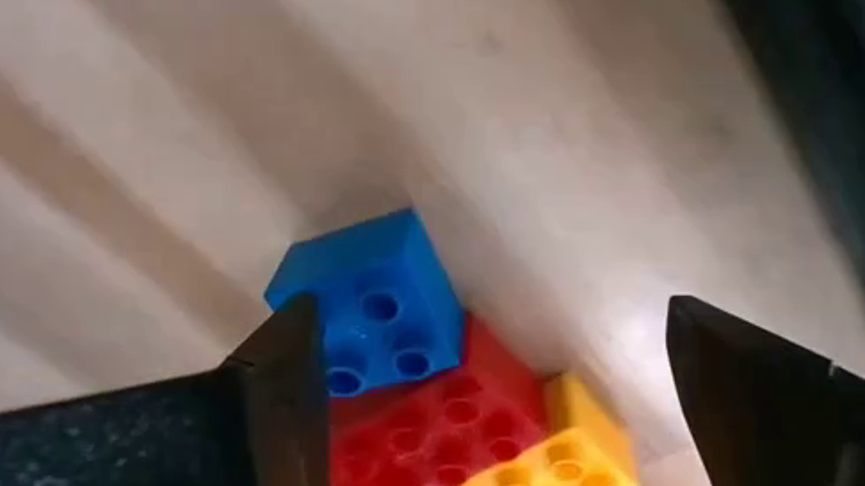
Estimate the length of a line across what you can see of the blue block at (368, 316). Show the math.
Real span ≈ 3.5 cm
Edges: (340, 231), (391, 384)
Apparent span = √((391 − 340)² + (384 − 231)²) = 161 px
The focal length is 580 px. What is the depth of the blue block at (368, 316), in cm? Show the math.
Distance from the camera = focal length × real span / apparent span = 580 × 3.5 / 161 = 12.6 cm
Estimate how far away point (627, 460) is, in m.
0.153
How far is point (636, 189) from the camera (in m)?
0.130
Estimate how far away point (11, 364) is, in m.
0.148
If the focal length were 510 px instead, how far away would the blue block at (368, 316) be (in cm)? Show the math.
Distance from the camera = focal length × real span / apparent span = 510 × 3.5 / 161 = 11.1 cm
